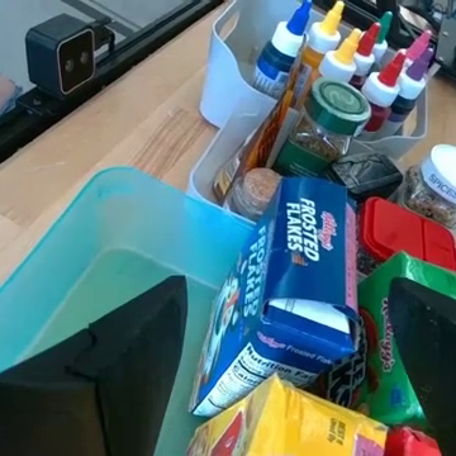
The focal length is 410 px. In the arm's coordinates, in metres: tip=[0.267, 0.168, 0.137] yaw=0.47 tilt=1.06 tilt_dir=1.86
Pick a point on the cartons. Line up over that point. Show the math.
Cartons: at (286, 274)
Where the gripper would land: (188, 428)
Gap right in the picture ≈ 0.009 m
Gap up in the picture ≈ 0.025 m
Picture right, in the arm's axes = (cos(yaw), sin(yaw)) = (cos(0.47), sin(0.47)) = (0.892, 0.453)
Picture up, in the arm's axes = (-sin(yaw), cos(yaw)) = (-0.453, 0.892)
Move = gap right × picture right + gap up × picture up = 0.009 × (0.892, 0.453) + 0.025 × (-0.453, 0.892) = (-0.003, 0.026) m
New position = tip + move = (0.267, 0.168) + (-0.003, 0.026) = (0.264, 0.194) m
Length of the move = √((-0.003)² + 0.026²) = 0.026 m
Lined up before moving (within 0.02 m)? 0.026 ≥ 0.02, so no
